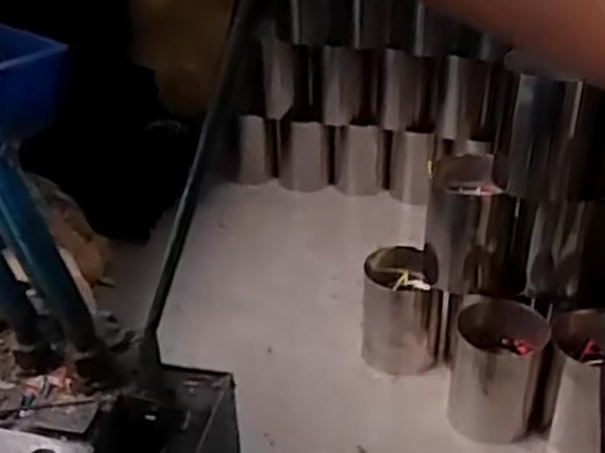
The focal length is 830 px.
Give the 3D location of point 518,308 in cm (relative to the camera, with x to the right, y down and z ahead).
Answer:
(29.8, 11.4, 115.0)

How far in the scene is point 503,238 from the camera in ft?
3.976

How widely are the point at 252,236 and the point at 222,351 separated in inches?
14.37

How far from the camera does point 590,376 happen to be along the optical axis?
3.395 feet

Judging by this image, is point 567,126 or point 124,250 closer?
point 567,126

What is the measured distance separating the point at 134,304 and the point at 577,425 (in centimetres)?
78.6

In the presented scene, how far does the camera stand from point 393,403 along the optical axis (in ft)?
4.001

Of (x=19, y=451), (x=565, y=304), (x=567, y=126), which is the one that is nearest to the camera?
(x=19, y=451)

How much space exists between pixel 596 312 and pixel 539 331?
7.9cm

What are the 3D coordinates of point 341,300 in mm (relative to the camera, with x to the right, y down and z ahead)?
(68, 129, 1435)

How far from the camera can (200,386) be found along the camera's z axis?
87.0 cm

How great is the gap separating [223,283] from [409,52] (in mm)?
547

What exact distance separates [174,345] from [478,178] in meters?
0.536

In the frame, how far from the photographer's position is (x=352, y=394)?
4.063 ft

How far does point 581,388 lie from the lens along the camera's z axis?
104.5cm

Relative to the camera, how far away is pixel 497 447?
1.130m

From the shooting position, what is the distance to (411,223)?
171.9 cm

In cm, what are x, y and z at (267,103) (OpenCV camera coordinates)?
(-7.3, -25.1, 172.7)

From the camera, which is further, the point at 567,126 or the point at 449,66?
the point at 449,66

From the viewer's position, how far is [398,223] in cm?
171.2

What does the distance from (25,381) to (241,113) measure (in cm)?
108.0

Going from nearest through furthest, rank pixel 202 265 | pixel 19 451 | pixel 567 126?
1. pixel 19 451
2. pixel 567 126
3. pixel 202 265

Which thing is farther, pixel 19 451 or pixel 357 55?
pixel 357 55
